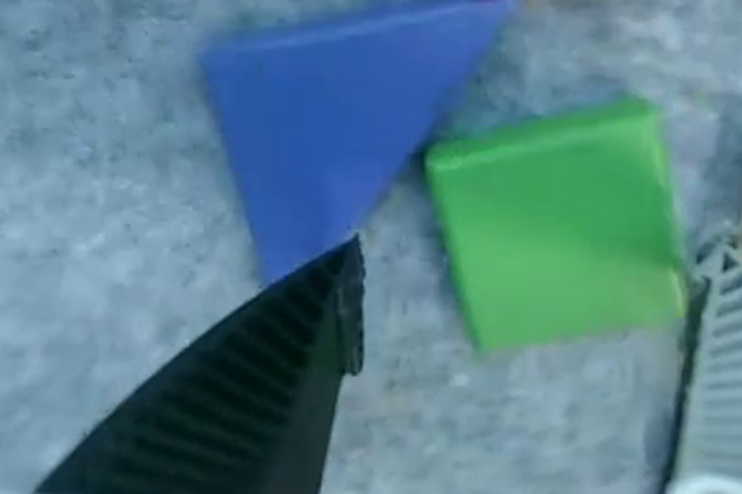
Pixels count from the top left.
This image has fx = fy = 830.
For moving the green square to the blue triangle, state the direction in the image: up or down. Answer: up
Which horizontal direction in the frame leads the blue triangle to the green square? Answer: right
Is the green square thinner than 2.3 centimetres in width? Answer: no
